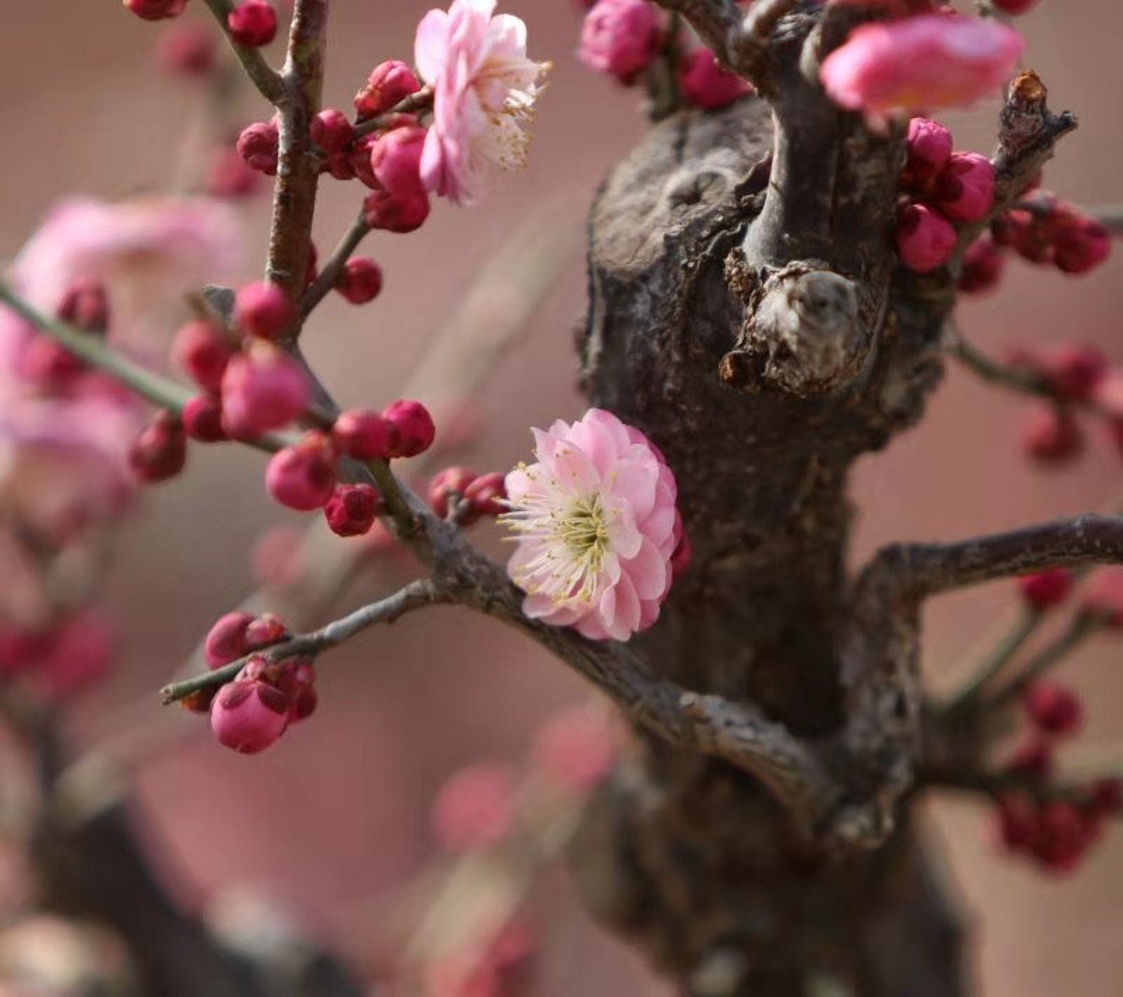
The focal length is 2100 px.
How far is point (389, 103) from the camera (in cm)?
23.3
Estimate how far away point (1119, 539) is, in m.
0.234
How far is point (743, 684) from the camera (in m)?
0.284
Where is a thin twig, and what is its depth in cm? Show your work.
Location: (317, 638)
Opposite edges: (160, 697), (447, 590)
Apparent size = √((447 - 160)² + (697 - 590)²) = 306 px
True size ≈ 3.4 cm
Depth = focal length × true size / apparent size = 2100 × 3.4 / 306 = 23.3 cm
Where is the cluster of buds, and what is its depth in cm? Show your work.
Location: (364, 159)
Opposite edges: (355, 94), (381, 285)
Apparent size = √((381 - 355)² + (285 - 94)²) = 193 px
True size ≈ 2.1 cm
Depth = focal length × true size / apparent size = 2100 × 2.1 / 193 = 22.8 cm
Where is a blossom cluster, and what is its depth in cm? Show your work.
Location: (938, 195)
Opposite edges: (925, 273), (948, 131)
Apparent size = √((948 - 925)² + (273 - 131)²) = 144 px
True size ≈ 1.6 cm
Depth = focal length × true size / apparent size = 2100 × 1.6 / 144 = 23.3 cm
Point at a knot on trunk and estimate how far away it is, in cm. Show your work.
Location: (799, 334)
Opposite edges: (733, 386), (856, 288)
Apparent size = √((856 - 733)² + (386 - 288)²) = 157 px
True size ≈ 1.7 cm
Depth = focal length × true size / apparent size = 2100 × 1.7 / 157 = 22.7 cm
